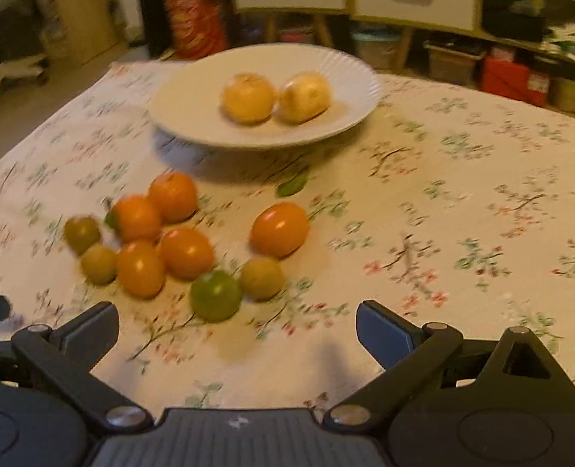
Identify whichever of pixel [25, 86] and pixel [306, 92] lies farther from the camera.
Pixel [25, 86].
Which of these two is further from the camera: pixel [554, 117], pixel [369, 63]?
Pixel [369, 63].
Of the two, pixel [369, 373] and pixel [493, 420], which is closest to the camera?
Pixel [493, 420].
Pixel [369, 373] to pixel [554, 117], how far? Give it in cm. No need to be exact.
Around 37 cm.
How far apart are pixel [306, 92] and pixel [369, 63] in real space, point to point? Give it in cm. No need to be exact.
Around 97 cm.
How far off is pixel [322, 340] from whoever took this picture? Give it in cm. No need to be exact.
Around 20 cm.
